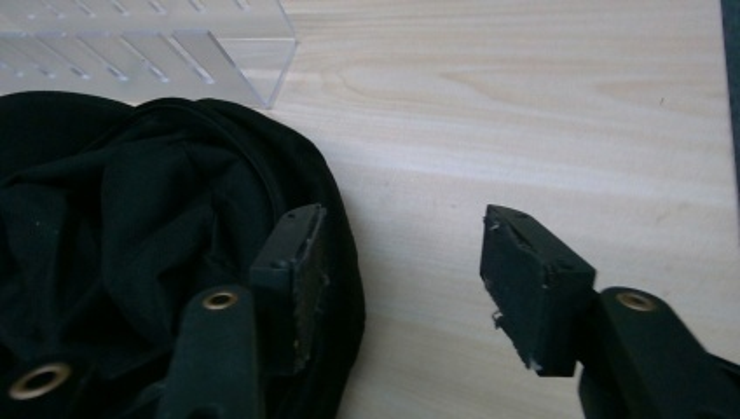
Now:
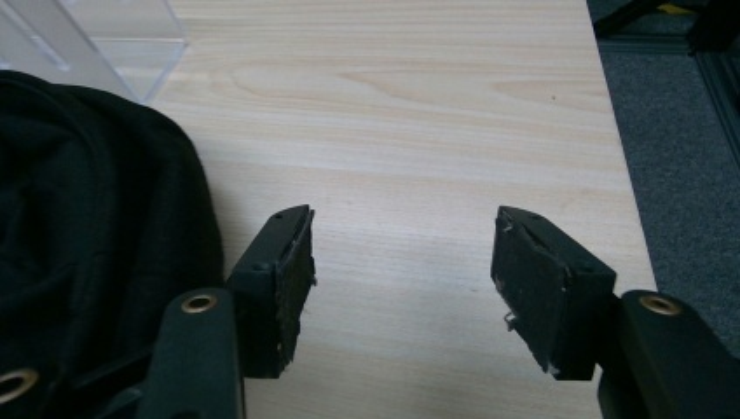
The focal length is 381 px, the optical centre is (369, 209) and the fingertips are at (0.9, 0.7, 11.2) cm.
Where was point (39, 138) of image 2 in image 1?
[216, 160]
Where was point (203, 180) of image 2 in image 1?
[335, 188]
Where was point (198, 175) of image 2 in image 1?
[332, 185]
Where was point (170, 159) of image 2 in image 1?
[317, 184]
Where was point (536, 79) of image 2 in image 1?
[644, 79]
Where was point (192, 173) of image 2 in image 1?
[330, 186]
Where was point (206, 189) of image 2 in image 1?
[338, 194]
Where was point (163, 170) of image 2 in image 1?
[312, 192]
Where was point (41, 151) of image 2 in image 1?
[219, 169]
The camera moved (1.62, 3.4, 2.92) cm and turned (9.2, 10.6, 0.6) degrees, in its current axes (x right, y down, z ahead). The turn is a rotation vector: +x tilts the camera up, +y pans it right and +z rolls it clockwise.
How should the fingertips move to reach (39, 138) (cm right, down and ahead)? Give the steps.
Match in image 1: (216, 160)
Lens distortion: small
Without the rotation = (216, 160) rotated by (-9.2, -10.6, -0.6) degrees = (128, 222)
Parallax in x = 128 - 39 = 89 px
Pixels from centre = 128 - 369 = -241 px
Depth = (focal length × move right - pixels from centre × move ahead) / parallax = (381 × 1.62 - (-241) × 2.92) / 89 = (617.22 - (-703.72)) / 89 = 1320.94 / 89 = 14.8 cm
Right of the camera ≈ -13.0 cm
Down from the camera ≈ -2.8 cm
Offset = (right, down, depth) - fingertips = (-13.0, -2.8, 14.8) - (0.9, 0.7, 11.2) = (-13.9, -3.5, 3.6) cm
Would the fingertips close on that exact spot? no
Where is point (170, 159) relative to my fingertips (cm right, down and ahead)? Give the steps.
Match in image 1: (317, 184)
Lens distortion: small
Without the rotation = (317, 184) rotated by (-9.2, -10.6, -0.6) degrees = (242, 247)
Parallax in y = 247 - 159 = 88 px
Pixels from centre = 247 - 209 = 38 px
Depth = (focal length × move down - pixels from centre × move ahead) / parallax = (381 × 3.4 - 38 × 2.92) / 88 = (1295.4 - 110.96) / 88 = 1184.44 / 88 = 13.5 cm
Right of the camera = (x - centre x) × depth / focal length = (170 - 369) × 13.5 / 381 = -7.1 cm
Down from the camera = (y - centre y) × depth / focal length = (159 - 209) × 13.5 / 381 = -1.8 cm
Offset = (right, down, depth) - fingertips = (-7.1, -1.8, 13.5) - (0.9, 0.7, 11.2) = (-8.0, -2.5, 2.3) cm
Would the fingertips close on that exact spot? no
